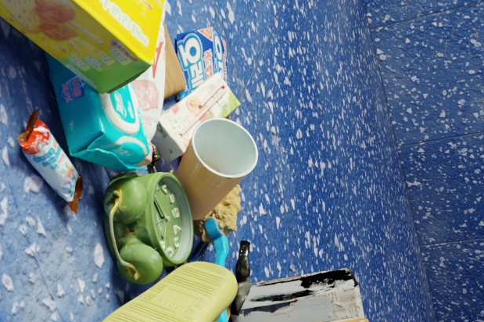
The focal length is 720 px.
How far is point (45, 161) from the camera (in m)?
0.641
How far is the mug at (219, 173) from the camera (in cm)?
83.8
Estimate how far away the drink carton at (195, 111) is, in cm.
87.7
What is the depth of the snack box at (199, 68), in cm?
96.6
